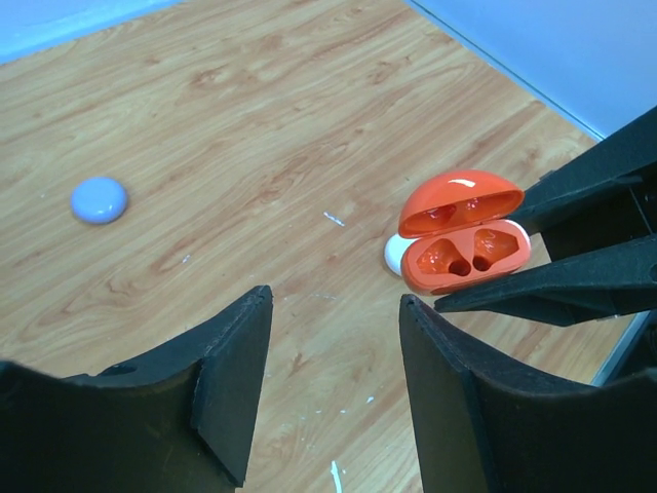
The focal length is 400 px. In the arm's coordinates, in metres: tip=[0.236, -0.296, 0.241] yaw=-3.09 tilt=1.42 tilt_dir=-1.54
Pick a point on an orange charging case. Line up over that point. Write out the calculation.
Orange charging case: pixel (466, 247)
Going straight down, the gripper lands at: (302, 407)
Gap right in the picture ≈ 0.048 m
Gap up in the picture ≈ 0.018 m
Picture right, in the arm's axes = (cos(yaw), sin(yaw)) = (cos(-3.09), sin(-3.09)) = (-0.999, -0.052)
Picture up, in the arm's axes = (-sin(yaw), cos(yaw)) = (0.052, -0.999)
Move = gap right · picture right + gap up · picture up = 0.048 · (-0.999, -0.052) + 0.018 · (0.052, -0.999) = (-0.047, -0.020) m
New position = tip + move = (0.236, -0.296) + (-0.047, -0.020) = (0.189, -0.316) m
Length of the move = √((-0.047)² + (-0.020)²) = 0.051 m
Already lined up (within 0.02 m)? 0.051 ≥ 0.02, so no
